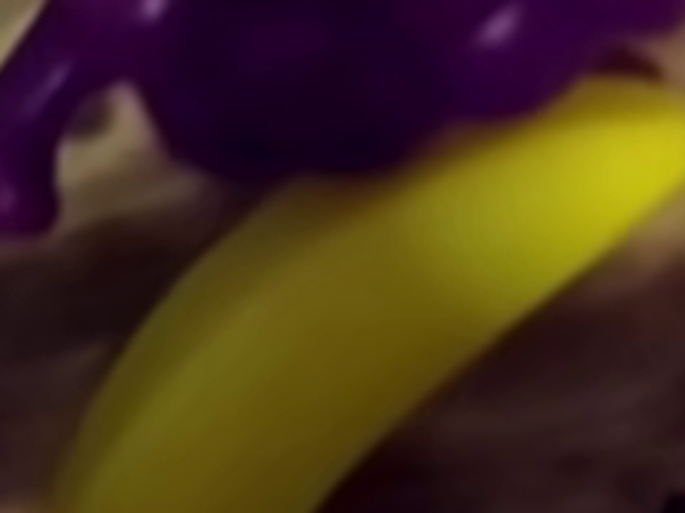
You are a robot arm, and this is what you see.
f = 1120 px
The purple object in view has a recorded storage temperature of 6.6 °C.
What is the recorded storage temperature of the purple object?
6.6 °C
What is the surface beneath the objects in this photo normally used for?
It is normally used for supporting items that are placed on it.
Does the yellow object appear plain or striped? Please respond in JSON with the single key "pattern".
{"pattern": "plain"}
how far past the banana at pixel column 290, row 365 is the surface at column 626, row 55, depth-wise
about 0.021 m
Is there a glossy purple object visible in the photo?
Yes, there is.
